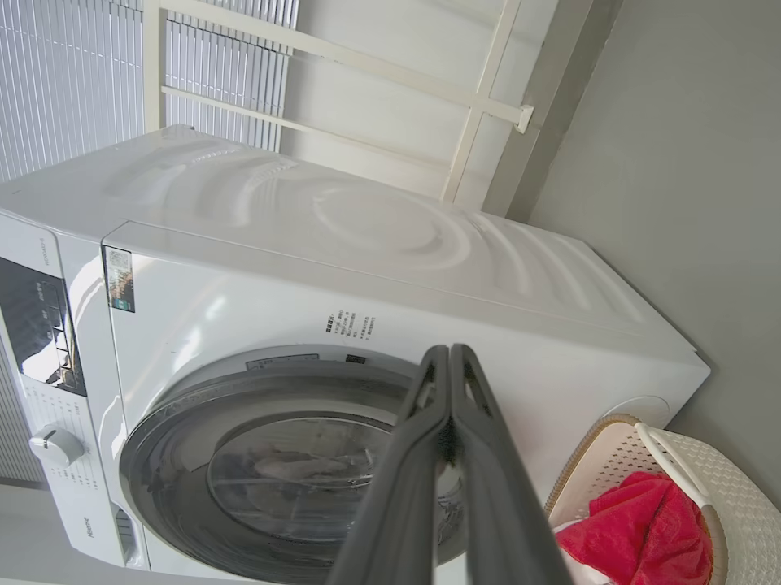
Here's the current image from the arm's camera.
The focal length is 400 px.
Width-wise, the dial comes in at 51 mm.
